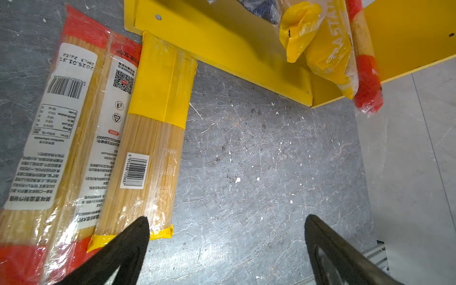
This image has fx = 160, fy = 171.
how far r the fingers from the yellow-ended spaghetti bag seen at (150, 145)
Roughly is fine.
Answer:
The yellow-ended spaghetti bag seen at (150, 145) sits 6 in from the gripper's fingertips.
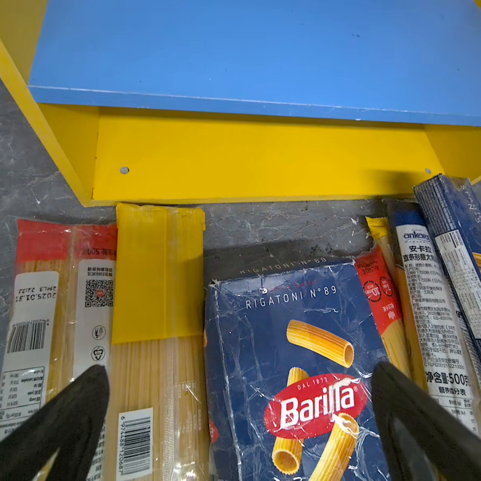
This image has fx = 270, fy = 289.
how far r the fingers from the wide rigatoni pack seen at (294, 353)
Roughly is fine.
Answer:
The wide rigatoni pack seen at (294, 353) sits 5 in from the gripper's fingertips.
